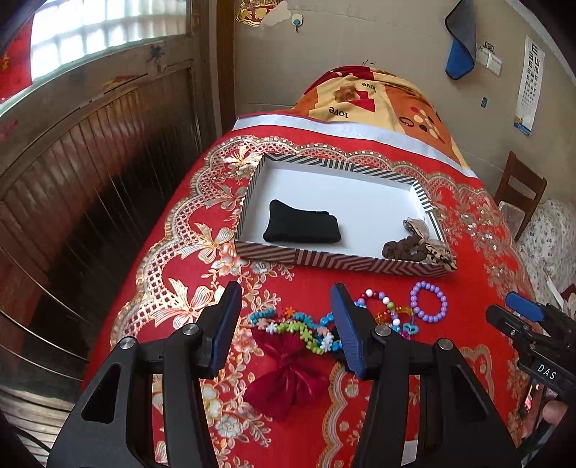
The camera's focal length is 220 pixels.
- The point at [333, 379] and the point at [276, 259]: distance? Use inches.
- Measured in 3D, the distance from the point at [333, 379] to the point at [276, 259] is 6.5 inches.
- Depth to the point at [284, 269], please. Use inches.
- Looking through the camera, the point at [284, 269] is about 11.4 inches away.
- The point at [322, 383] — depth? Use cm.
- Measured from the camera, the point at [322, 383] is 17.3 centimeters away.
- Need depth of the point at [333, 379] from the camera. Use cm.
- The distance between the lens and the point at [333, 379] is 20.0 centimeters.
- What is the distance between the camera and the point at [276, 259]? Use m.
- Looking through the camera, the point at [276, 259] is about 0.286 meters away.
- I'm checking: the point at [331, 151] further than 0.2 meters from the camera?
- yes
